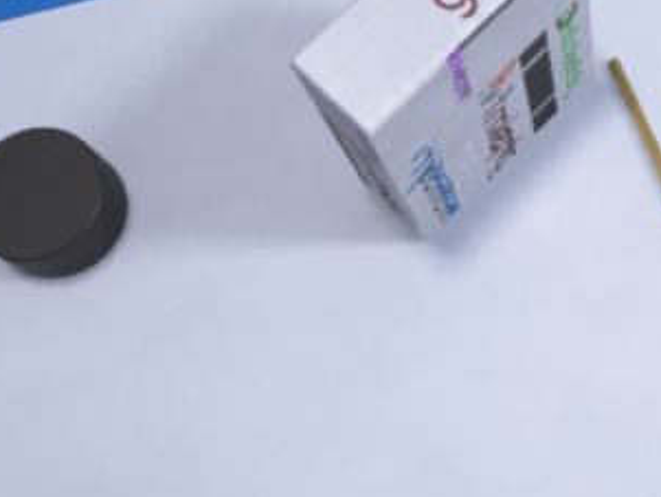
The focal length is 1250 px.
Prompt: How far is the box @ (457, 51) from me, looking through this camera (meters)? Answer in JSON.
Response: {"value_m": 0.298}

Prompt: What is the true 3D distance from pixel (58, 429) to the cylinder @ (45, 203) (meters)? Answer in JSON.
Response: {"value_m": 0.067}

Prompt: Please tell me whether pixel (495, 394) or pixel (88, 95) is farther from the camera. Answer in JSON.
Response: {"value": "pixel (88, 95)"}

Prompt: What's the camera depth reading for the cylinder @ (45, 203) (meters)? Answer in JSON.
Response: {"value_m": 0.388}

Prompt: What's the distance to pixel (126, 253) from the camera position (meters)? Answer in JSON.
Response: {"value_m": 0.400}

Prompt: Quick one: depth of pixel (277, 170) (meters)? Answer in JSON.
Response: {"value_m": 0.397}

Prompt: Pixel (657, 93) is how far from the camera (meters)? Answer in JSON.
Response: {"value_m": 0.376}

